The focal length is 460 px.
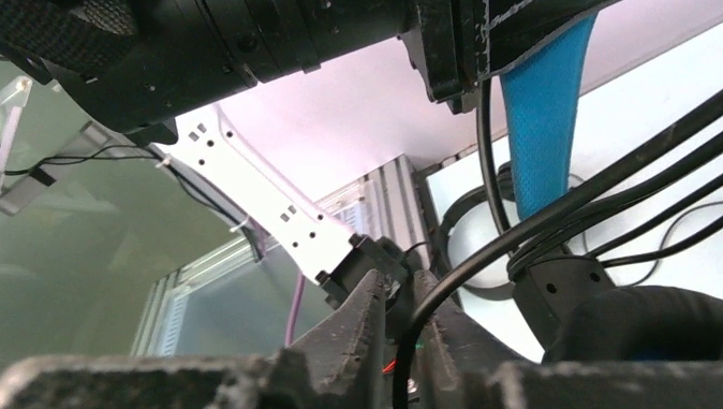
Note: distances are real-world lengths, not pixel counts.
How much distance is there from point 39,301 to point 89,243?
0.25 metres

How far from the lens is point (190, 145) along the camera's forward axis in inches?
16.50

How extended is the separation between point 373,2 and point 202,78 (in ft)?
0.19

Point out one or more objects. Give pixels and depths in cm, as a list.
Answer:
- ear cups [639,332]: 13.6 cm
- blue-lined headband [542,106]: 18.6 cm

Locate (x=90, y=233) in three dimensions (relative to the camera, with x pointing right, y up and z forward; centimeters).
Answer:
(-65.9, -7.2, 117.7)

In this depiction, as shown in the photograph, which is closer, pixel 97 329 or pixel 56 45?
pixel 56 45

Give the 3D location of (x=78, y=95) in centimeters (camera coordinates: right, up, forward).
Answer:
(-8.1, 3.1, 14.1)

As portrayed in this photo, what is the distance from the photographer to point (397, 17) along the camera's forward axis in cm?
14.8

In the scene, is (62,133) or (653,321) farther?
(62,133)

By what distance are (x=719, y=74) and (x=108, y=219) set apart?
1.23m

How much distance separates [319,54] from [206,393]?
134mm

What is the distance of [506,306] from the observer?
0.48 m

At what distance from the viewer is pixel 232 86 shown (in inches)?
6.09

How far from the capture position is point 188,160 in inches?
16.55

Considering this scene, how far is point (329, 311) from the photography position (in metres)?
0.63

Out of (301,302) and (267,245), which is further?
(267,245)

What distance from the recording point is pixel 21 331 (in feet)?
4.29

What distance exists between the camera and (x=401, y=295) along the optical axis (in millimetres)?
491
